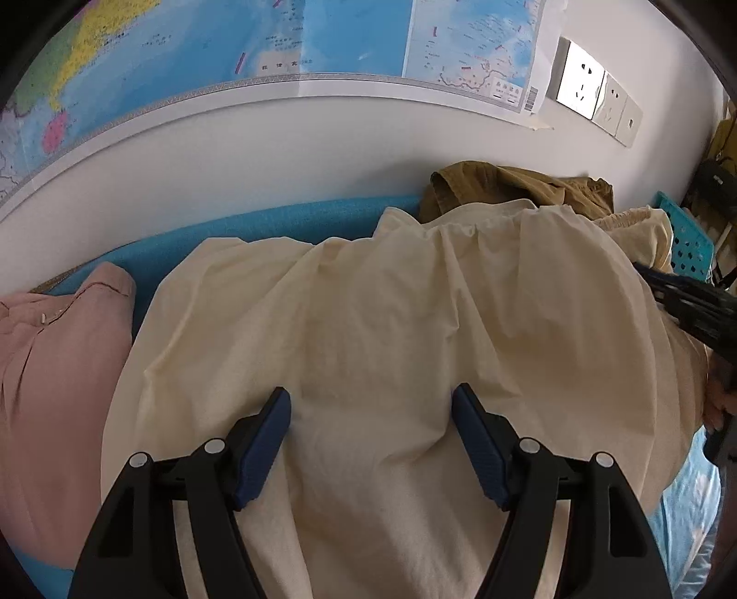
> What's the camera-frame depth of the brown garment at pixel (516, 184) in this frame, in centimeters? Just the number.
23.2
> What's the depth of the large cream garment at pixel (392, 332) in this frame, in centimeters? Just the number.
13.5
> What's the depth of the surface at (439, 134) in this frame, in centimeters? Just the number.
22.1
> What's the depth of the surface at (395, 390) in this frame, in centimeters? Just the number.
12.2
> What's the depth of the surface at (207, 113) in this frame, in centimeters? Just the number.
14.1
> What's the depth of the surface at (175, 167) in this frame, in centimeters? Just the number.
16.2
